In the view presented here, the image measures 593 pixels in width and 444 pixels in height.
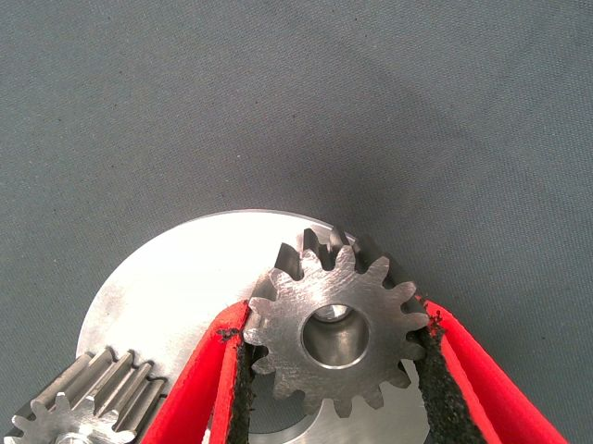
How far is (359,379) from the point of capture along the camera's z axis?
0.08 m

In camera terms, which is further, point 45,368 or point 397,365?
point 45,368

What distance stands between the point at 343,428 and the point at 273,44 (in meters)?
0.14

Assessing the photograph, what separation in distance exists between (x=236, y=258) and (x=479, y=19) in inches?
4.41

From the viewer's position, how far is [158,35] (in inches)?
4.50

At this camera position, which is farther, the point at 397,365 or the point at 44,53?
the point at 44,53

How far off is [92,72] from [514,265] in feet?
0.53

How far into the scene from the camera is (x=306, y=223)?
4.74 inches

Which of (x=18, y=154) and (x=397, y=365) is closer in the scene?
(x=397, y=365)

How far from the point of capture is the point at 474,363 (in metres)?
0.07

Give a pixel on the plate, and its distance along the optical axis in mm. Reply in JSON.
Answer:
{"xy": [177, 287], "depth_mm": 123}

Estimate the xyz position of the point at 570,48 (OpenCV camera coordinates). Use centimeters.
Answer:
(8.8, -5.6, 11.6)

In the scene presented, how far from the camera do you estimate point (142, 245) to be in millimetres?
127

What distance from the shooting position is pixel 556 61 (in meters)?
0.12

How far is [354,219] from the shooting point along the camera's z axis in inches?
4.97

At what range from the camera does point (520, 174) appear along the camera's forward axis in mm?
124

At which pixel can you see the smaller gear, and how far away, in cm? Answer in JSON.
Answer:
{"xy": [296, 326], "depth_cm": 7.6}

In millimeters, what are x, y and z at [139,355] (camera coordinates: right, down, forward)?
(-59, 50, 127)

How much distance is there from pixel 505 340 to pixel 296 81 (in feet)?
0.41
